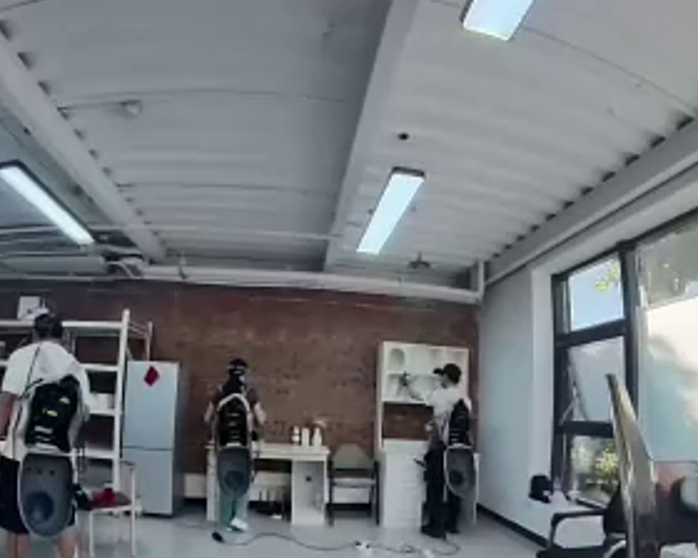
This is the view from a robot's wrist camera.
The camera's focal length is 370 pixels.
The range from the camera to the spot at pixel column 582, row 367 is 3.07 m.
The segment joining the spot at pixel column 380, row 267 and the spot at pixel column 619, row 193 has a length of 2.71 m.
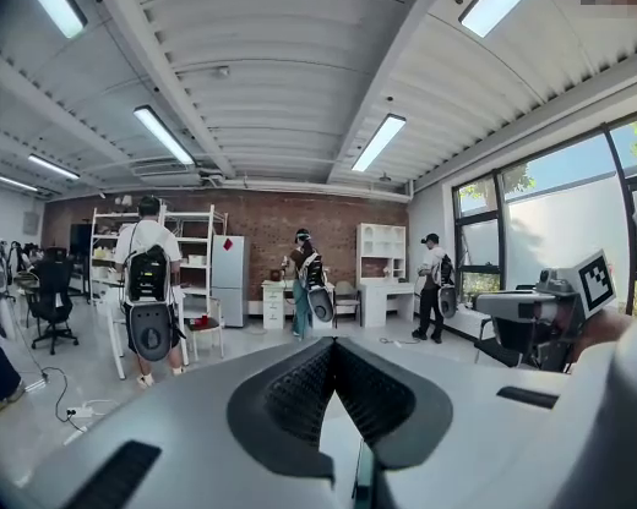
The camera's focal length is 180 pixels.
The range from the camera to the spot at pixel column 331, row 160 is 2.47 m.
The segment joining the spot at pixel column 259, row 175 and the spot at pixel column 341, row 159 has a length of 1.91 m.
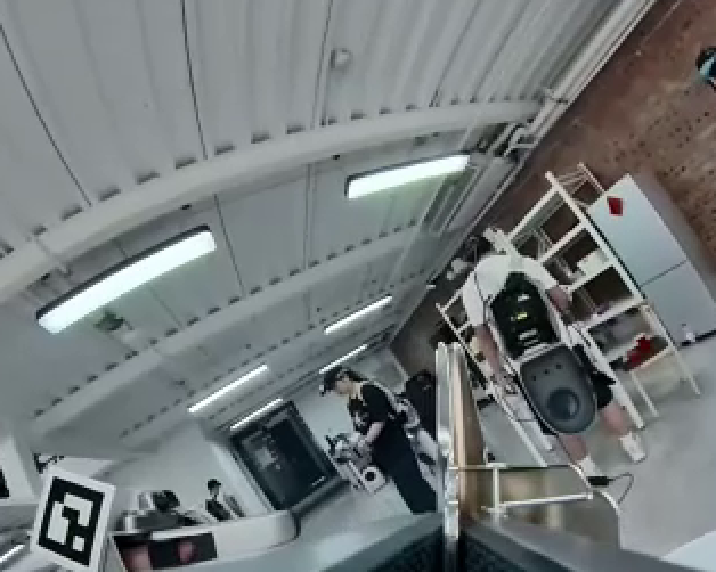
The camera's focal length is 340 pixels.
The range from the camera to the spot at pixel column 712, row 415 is 1.08 m.
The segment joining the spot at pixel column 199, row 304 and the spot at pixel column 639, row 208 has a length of 3.91 m.
